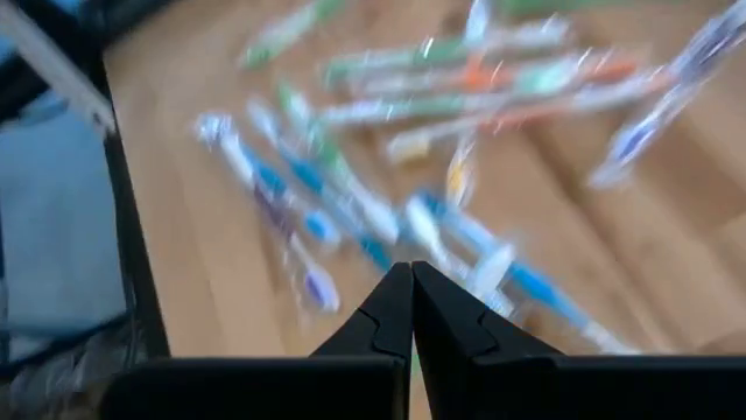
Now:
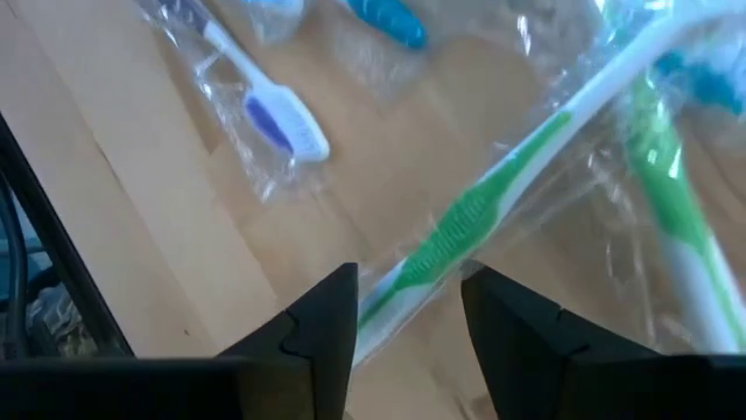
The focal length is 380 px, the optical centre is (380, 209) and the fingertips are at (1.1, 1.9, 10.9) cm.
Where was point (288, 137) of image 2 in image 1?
[323, 298]
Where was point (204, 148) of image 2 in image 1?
[272, 290]
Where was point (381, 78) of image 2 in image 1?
[370, 278]
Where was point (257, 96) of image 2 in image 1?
[312, 275]
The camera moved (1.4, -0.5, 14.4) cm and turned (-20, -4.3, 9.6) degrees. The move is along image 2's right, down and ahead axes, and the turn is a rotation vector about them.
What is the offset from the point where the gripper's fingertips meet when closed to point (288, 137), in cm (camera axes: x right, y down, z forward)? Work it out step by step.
Match in image 1: (323, 298)
Lens distortion: small
Corrected for the turn = (323, 298) rotated by (20, 4.3, -9.6) degrees = (357, 170)
Disparity in x = 357 - 288 = 69 px
Pixels from centre = 357 - 380 = -23 px
Depth = (focal length * move right - pixels from centre * move ahead) / disparity = (380 * 1.4 - (-23) * 14.4) / 69 = (532 - (-331.2)) / 69 = 863.2 / 69 = 12.5 cm
Right of the camera = (x - centre x) * depth / focal length = (288 - 380) * 12.5 / 380 = -3.0 cm
Down from the camera = (y - centre y) * depth / focal length = (137 - 209) * 12.5 / 380 = -2.4 cm
Offset = (right, down, depth) - fingertips = (-3.0, -2.4, 12.5) - (1.1, 1.9, 10.9) = (-4.1, -4.3, 1.6) cm
Between the fingers? no
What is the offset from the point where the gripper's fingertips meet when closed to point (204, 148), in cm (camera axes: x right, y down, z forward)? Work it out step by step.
Match in image 1: (272, 290)
Lens distortion: small
Corrected for the turn = (272, 290) rotated by (20, 4.3, -9.6) degrees = (308, 170)
Disparity in x = 308 - 204 = 104 px
Pixels from centre = 308 - 380 = -72 px
Depth = (focal length * move right - pixels from centre * move ahead) / disparity = (380 * 1.4 - (-72) * 14.4) / 104 = (532 - (-1036.8)) / 104 = 1568.8 / 104 = 15.1 cm
Right of the camera = (x - centre x) * depth / focal length = (204 - 380) * 15.1 / 380 = -7.0 cm
Down from the camera = (y - centre y) * depth / focal length = (148 - 209) * 15.1 / 380 = -2.4 cm
Offset = (right, down, depth) - fingertips = (-7.0, -2.4, 15.1) - (1.1, 1.9, 10.9) = (-8.1, -4.3, 4.2) cm
Between the fingers? no
